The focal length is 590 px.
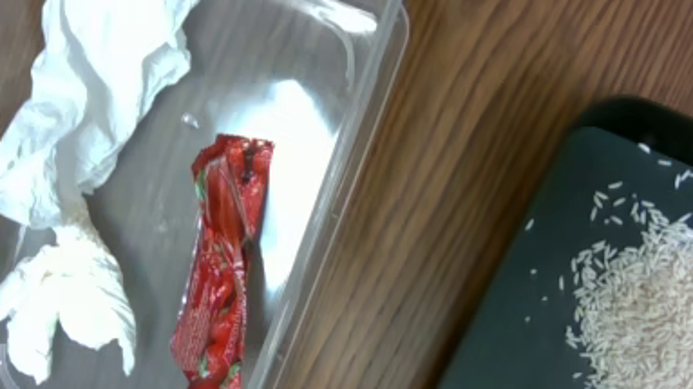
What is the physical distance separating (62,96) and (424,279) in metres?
0.21

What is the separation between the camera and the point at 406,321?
12.71 inches

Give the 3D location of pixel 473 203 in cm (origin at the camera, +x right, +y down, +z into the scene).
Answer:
(6.6, 0.5, 31.9)

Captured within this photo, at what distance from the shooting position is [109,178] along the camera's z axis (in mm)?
327

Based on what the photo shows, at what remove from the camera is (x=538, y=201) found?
1.025 ft

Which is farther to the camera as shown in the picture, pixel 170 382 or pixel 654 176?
pixel 170 382

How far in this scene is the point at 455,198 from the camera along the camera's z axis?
1.047ft

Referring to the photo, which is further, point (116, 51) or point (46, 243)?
point (46, 243)

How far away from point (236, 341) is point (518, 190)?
0.16 m

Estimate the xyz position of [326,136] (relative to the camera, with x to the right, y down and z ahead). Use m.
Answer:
(-0.012, -0.031, 0.321)

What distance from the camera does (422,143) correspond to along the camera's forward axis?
12.57 inches

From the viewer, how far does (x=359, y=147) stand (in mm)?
320

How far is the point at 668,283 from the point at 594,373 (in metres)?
0.06

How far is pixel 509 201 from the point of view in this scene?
317mm

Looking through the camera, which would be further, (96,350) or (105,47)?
(96,350)

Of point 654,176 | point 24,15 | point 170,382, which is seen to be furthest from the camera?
point 170,382

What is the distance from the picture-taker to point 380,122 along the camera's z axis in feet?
1.05

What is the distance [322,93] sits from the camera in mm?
320

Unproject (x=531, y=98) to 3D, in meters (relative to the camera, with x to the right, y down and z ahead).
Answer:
(0.093, -0.048, 0.315)

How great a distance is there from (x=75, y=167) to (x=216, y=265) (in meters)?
0.09

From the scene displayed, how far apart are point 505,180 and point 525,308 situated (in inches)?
2.68

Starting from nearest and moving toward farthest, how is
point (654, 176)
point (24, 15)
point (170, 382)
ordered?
1. point (24, 15)
2. point (654, 176)
3. point (170, 382)

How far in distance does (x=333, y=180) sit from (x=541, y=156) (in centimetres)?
10.8
